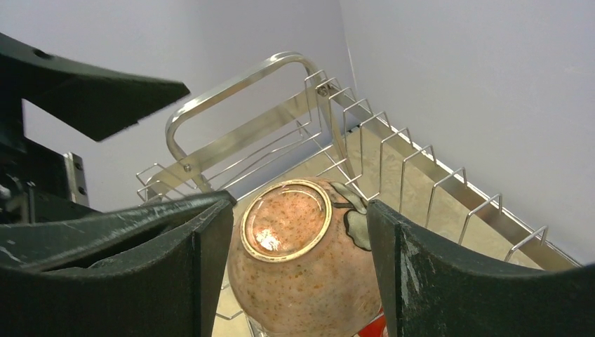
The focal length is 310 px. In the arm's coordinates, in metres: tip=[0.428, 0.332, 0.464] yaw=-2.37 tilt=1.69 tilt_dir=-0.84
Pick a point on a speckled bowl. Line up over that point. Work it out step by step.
Speckled bowl: at (300, 265)
Going straight down, the gripper lands at: (325, 255)
Gap right in the picture ≈ -0.015 m
Gap up in the picture ≈ -0.004 m
Picture right, in the arm's axes = (cos(yaw), sin(yaw)) = (cos(-2.37), sin(-2.37)) = (-0.717, -0.697)
Picture up, in the arm's axes = (-sin(yaw), cos(yaw)) = (0.697, -0.717)
Move = gap right * picture right + gap up * picture up = -0.015 * (-0.717, -0.697) + (-0.004) * (0.697, -0.717) = (0.008, 0.013) m
New position = tip + move = (0.428, 0.332) + (0.008, 0.013) = (0.436, 0.345) m
Length of the move = sqrt(0.008^2 + 0.013^2) = 0.015 m
Lined up already (within 0.02 m)? 0.015 < 0.02, so yes
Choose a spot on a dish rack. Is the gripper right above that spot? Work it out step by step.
Dish rack: at (178, 179)
Going straight down, the gripper lands at: (325, 255)
Gap right in the picture ≈ -0.185 m
Gap up in the picture ≈ 0.160 m
Picture right, in the arm's axes = (cos(yaw), sin(yaw)) = (cos(-2.37), sin(-2.37)) = (-0.717, -0.697)
Picture up, in the arm's axes = (-sin(yaw), cos(yaw)) = (0.697, -0.717)
Move = gap right * picture right + gap up * picture up = -0.185 * (-0.717, -0.697) + 0.160 * (0.697, -0.717) = (0.244, 0.014) m
New position = tip + move = (0.428, 0.332) + (0.244, 0.014) = (0.672, 0.346) m
Length of the move = sqrt(0.244^2 + 0.014^2) = 0.244 m
Lined up (within 0.02 m)? 0.244 >= 0.02, so no
